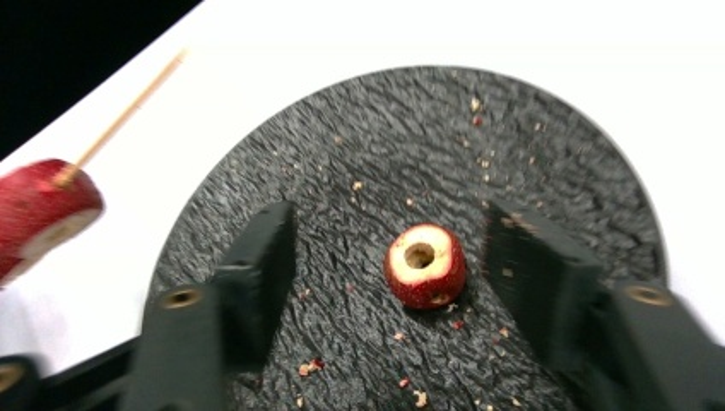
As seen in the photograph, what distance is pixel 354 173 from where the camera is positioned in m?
0.190

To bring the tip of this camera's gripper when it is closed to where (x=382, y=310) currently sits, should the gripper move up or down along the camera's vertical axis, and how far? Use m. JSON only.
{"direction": "down", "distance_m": 0.033}

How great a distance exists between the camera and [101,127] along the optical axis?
1.156 feet

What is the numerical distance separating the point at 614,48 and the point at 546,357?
188 millimetres

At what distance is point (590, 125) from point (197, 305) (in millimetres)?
151

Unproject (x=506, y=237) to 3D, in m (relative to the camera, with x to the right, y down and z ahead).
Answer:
(0.036, 0.008, 0.091)

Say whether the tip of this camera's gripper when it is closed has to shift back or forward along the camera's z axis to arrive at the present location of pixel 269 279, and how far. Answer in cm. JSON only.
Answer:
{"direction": "back", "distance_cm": 3.4}

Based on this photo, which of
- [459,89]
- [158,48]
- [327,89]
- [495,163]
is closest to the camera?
[495,163]

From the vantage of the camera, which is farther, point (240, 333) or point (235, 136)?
point (235, 136)

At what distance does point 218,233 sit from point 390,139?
0.336 feet

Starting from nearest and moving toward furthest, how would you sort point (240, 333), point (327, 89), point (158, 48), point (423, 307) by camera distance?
point (240, 333), point (423, 307), point (327, 89), point (158, 48)

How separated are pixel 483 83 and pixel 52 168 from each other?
0.574 ft

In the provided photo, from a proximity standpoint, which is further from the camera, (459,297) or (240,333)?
(459,297)

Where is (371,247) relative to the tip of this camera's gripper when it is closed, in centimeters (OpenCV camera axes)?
(-0.4, 1.0, 5.2)

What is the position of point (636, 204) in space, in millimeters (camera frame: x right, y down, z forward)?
(92, -1, 122)

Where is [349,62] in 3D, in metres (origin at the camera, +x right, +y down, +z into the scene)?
(-0.008, -0.105, 0.270)

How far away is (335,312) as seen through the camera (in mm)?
152

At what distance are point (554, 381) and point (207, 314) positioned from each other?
10.0 centimetres

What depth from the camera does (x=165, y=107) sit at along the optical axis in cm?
33.1

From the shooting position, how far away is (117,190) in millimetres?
280

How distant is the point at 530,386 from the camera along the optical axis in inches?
4.32

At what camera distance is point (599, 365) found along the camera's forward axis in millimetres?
67

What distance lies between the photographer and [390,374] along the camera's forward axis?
13.0cm

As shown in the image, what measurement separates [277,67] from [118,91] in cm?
20.5

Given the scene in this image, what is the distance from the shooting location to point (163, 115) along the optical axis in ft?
1.063

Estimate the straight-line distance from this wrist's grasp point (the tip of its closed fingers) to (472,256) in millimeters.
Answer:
49
